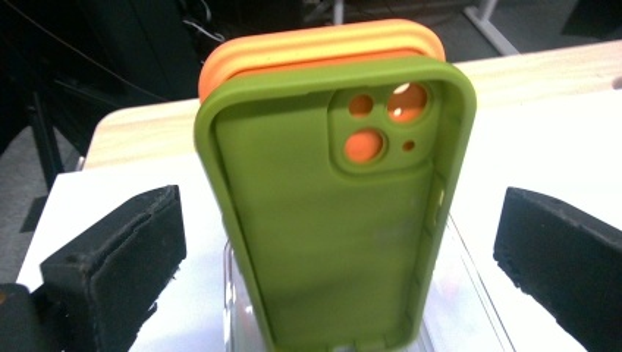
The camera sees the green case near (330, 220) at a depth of 0.116 m.
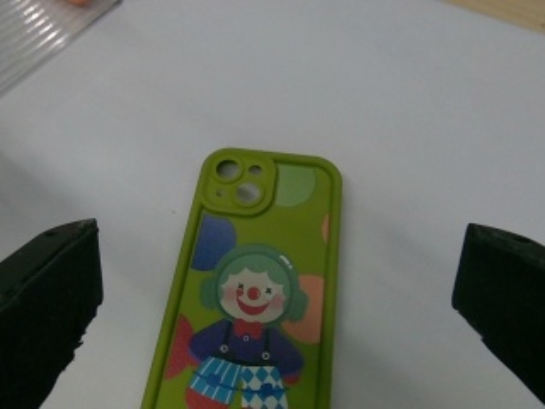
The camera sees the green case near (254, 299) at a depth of 0.168 m.
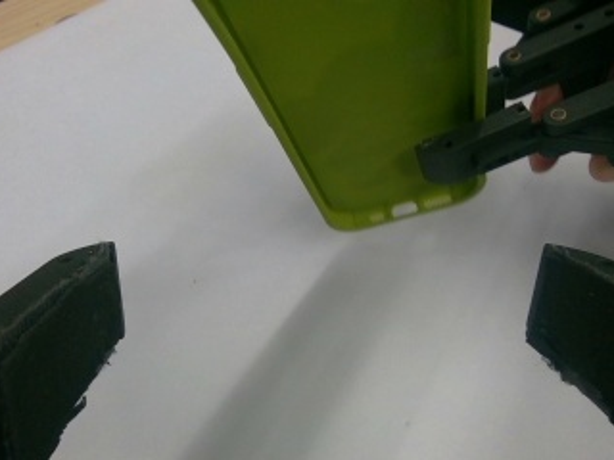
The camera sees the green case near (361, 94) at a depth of 0.148 m.
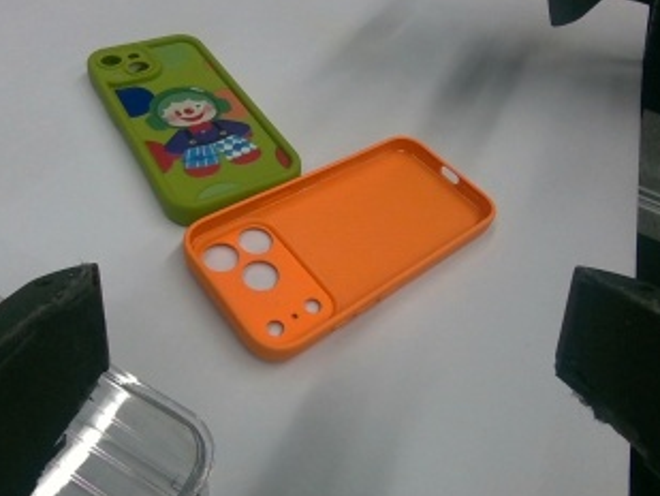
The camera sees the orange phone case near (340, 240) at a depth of 0.230 m.
